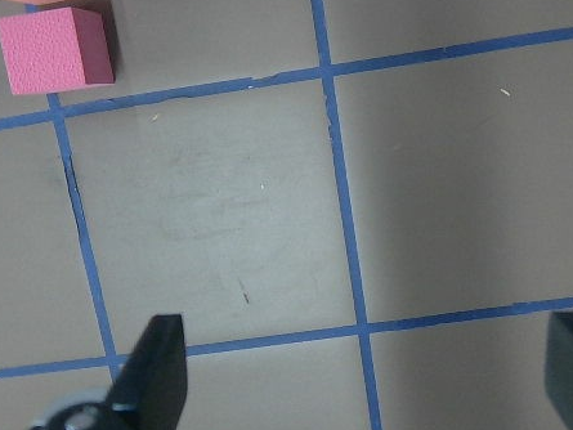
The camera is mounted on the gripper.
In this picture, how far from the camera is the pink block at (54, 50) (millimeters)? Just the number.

460

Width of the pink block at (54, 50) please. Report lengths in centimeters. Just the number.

8

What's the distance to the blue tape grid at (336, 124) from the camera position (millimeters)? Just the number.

521

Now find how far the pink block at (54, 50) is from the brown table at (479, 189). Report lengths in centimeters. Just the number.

37

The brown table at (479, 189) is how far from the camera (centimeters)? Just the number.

53

